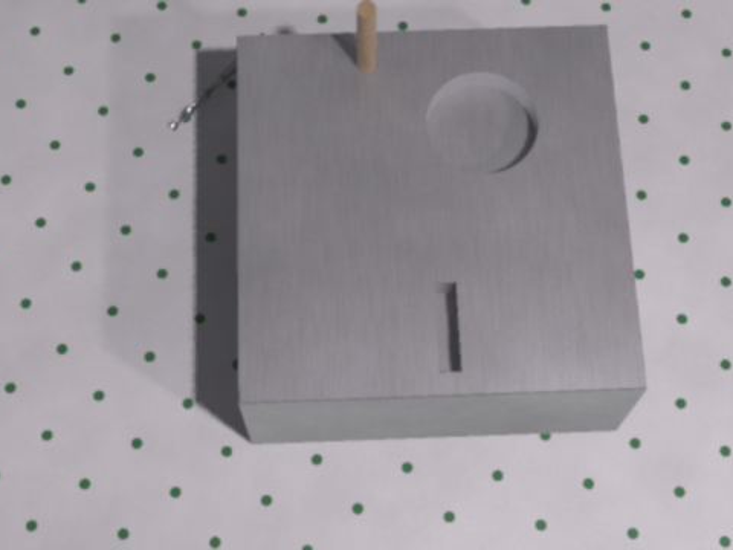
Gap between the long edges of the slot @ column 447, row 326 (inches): 0.3 in
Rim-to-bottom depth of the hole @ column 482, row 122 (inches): 0.4 in
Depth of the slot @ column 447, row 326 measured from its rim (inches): 0.4 in
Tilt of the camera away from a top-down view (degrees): 20°
